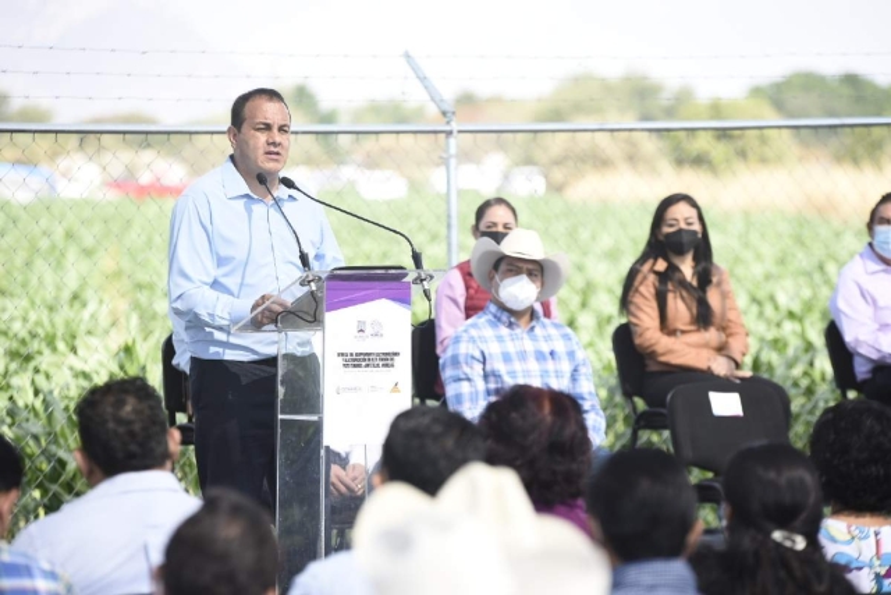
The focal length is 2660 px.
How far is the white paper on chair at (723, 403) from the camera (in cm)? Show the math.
Edges: (709, 403), (741, 403)
Physical span ~ 14.3 cm
Span in pixels = 741 - 709 = 32 px
Distance = focal length * physical span / span in pixels = 2660 * 14.3 / 32 = 1188.7 cm
